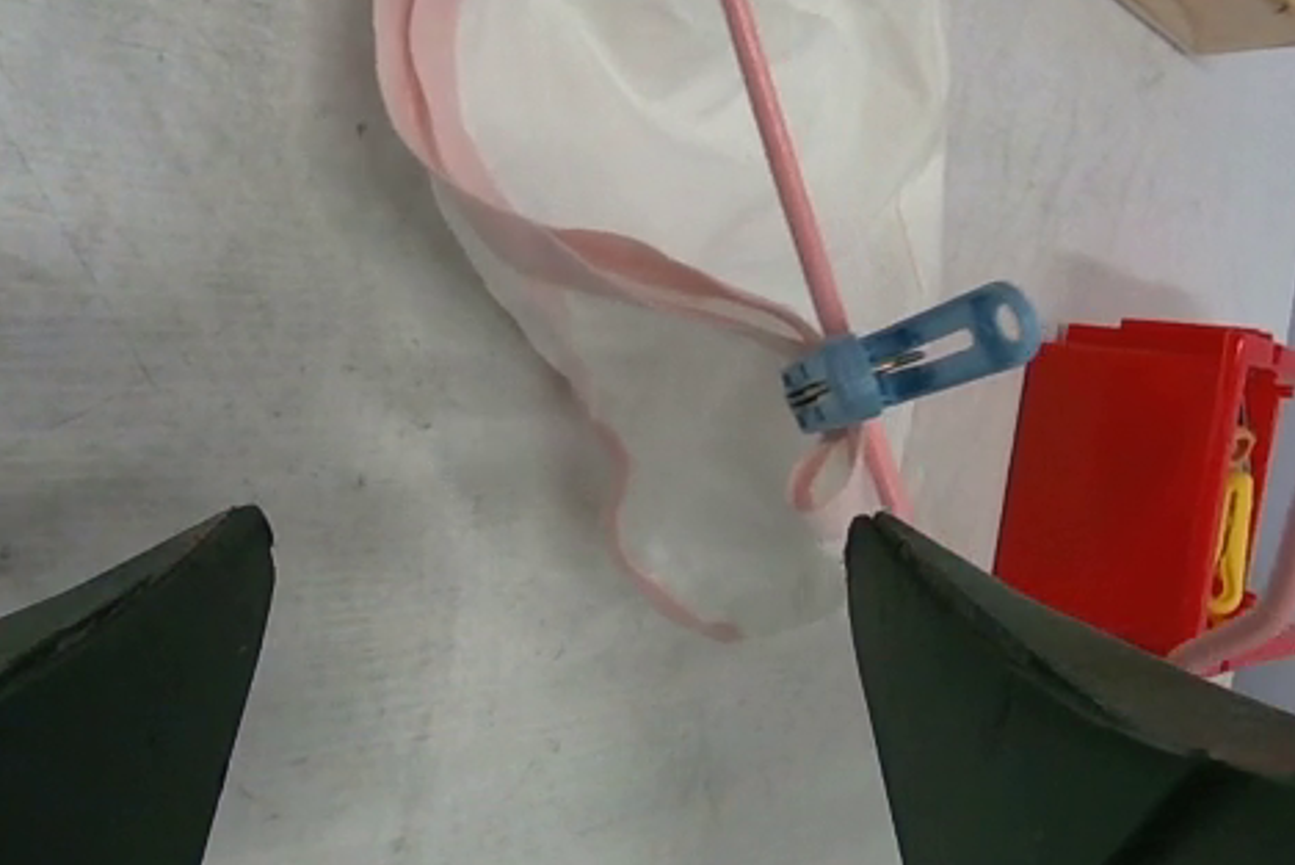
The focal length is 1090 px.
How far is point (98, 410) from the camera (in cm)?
19.6
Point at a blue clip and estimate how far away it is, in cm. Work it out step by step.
Pixel: (854, 379)
Edge pixels: (788, 402), (1032, 315)
Apparent size = √((1032 − 788)² + (402 − 315)²) = 259 px
Real size ≈ 3.8 cm
Depth = focal length × real size ÷ apparent size = 1090 × 3.8 ÷ 259 = 16.0 cm
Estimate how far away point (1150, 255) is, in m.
0.475
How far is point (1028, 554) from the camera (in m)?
0.412
